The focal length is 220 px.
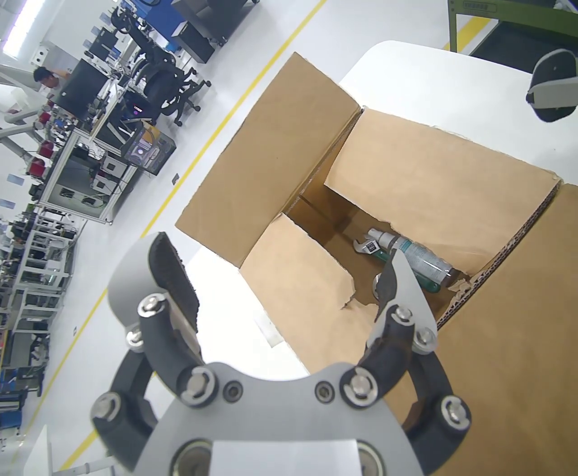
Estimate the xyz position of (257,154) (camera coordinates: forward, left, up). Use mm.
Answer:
(333, 38, 133)

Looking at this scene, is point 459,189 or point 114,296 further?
point 459,189

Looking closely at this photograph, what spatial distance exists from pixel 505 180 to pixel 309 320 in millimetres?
245

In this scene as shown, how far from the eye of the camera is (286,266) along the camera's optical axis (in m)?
0.302

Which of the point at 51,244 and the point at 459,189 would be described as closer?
the point at 459,189

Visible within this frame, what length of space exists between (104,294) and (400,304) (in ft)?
11.268

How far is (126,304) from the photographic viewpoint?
8.2 cm

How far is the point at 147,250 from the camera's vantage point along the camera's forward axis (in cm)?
9.2

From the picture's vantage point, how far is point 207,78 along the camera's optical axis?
2676 mm

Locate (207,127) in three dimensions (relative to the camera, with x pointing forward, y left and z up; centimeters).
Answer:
(228.2, 80.9, 121.5)

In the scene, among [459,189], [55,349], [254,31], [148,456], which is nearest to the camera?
[148,456]

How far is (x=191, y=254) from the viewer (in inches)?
70.30

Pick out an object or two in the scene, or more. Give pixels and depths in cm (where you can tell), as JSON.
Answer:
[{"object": "small wrench", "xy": [364, 246], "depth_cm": 39.3}, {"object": "clear spray bottle", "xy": [418, 261]}]

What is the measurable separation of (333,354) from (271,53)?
2.602 meters

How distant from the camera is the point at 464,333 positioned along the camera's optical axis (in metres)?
0.171

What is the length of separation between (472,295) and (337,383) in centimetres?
19.1

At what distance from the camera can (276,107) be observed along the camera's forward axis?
31.9 centimetres

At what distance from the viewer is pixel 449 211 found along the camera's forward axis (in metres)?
0.214
